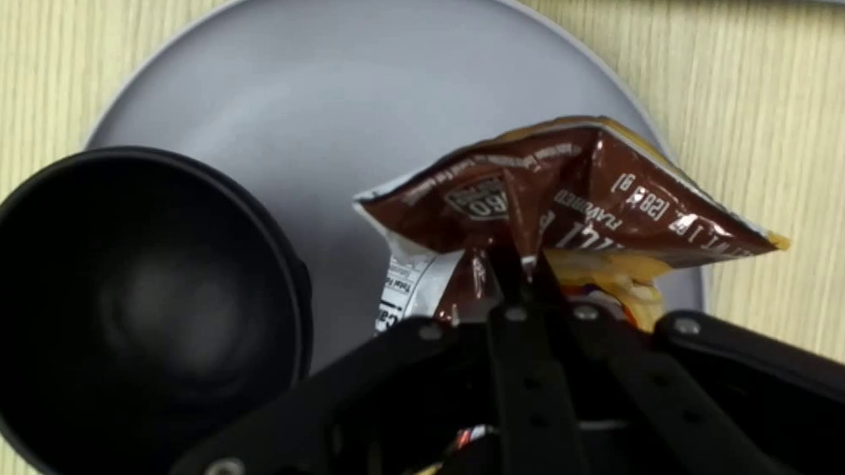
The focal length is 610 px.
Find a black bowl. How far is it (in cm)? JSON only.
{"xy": [138, 315], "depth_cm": 25.3}
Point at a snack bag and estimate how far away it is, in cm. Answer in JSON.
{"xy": [564, 189], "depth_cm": 15.7}
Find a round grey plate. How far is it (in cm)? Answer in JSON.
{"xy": [359, 69], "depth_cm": 25.2}
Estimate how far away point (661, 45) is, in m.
0.241
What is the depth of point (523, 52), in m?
0.238
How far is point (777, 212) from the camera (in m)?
0.239
